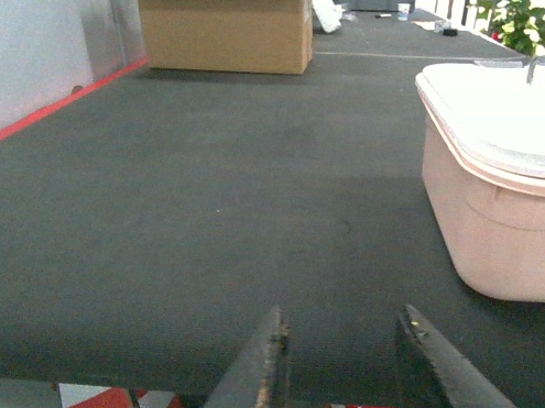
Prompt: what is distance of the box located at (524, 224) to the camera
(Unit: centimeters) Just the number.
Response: 34.9

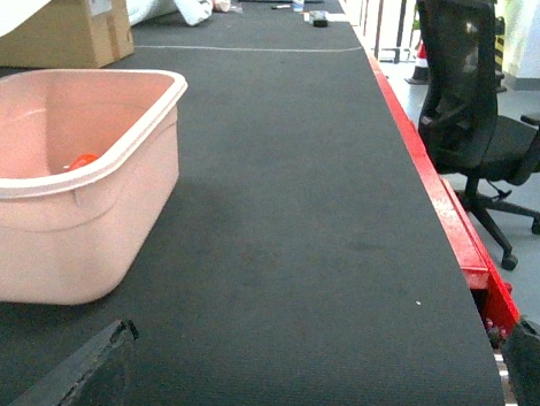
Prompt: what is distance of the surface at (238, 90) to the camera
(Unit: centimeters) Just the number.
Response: 111.2

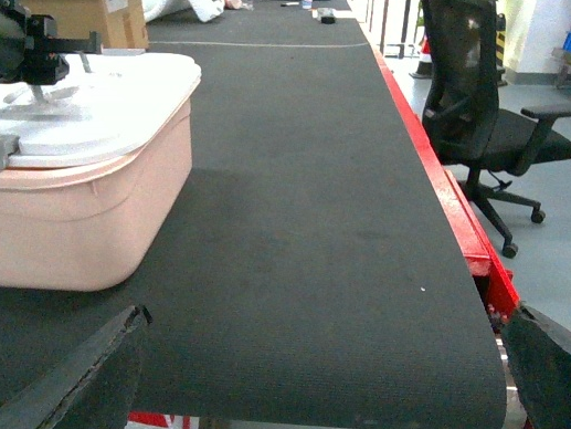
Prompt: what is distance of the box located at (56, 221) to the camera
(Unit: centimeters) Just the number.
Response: 36.2

